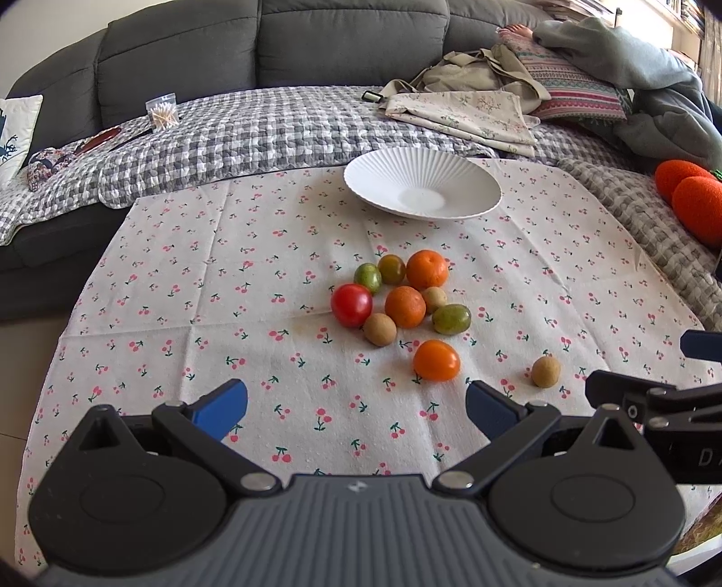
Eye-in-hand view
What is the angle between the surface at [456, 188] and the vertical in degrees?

65 degrees

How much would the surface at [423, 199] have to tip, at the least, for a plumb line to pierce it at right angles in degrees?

2 degrees

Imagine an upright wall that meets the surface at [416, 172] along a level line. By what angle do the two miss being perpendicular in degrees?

26 degrees

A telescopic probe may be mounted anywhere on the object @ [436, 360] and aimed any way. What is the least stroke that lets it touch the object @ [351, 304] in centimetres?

5.4cm

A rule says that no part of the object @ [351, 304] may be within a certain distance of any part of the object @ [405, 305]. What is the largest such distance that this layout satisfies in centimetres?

1.2cm

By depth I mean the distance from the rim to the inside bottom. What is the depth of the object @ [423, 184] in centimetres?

3.5cm

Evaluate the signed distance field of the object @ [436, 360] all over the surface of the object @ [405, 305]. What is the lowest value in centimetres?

2.8cm

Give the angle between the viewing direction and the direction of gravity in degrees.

44 degrees

